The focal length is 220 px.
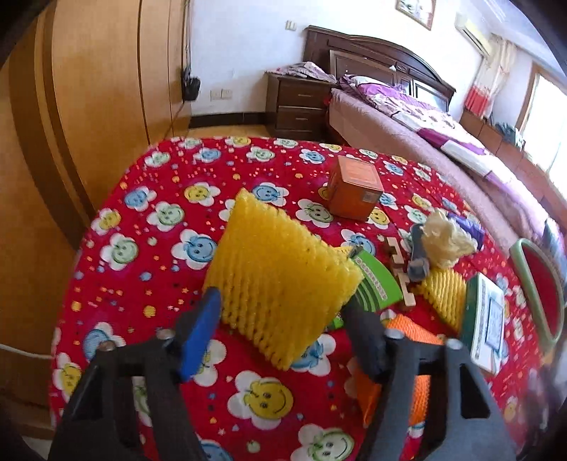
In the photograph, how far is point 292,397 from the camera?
106 mm

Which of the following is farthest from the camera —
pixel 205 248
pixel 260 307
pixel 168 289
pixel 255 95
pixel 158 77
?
pixel 255 95

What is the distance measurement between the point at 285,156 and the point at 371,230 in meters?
0.156

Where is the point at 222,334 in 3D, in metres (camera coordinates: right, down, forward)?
(-0.038, 0.065, 0.129)

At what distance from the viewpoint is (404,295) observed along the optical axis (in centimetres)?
15.3

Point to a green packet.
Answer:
(377,287)

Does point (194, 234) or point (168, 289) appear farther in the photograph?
point (194, 234)

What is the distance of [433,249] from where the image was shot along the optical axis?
15.7 centimetres

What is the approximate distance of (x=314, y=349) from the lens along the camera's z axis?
0.129m

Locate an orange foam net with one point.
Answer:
(407, 329)

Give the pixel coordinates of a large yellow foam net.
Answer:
[276,279]

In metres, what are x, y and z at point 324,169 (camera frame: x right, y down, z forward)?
(0.058, -0.086, 0.277)

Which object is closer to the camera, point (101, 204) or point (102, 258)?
point (102, 258)

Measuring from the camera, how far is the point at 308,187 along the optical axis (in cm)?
24.5

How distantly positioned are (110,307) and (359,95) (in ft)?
5.586

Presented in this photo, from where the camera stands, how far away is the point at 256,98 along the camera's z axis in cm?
155.5

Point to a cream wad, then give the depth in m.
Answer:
(446,243), 0.143 m

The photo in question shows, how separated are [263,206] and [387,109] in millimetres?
1424

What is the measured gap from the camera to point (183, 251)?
167mm

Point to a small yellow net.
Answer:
(444, 294)

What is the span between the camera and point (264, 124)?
1.724m

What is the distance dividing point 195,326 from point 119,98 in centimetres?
53.7

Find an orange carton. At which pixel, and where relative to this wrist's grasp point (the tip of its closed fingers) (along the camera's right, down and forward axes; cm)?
(354, 187), offset (6.8, -7.8, 5.9)
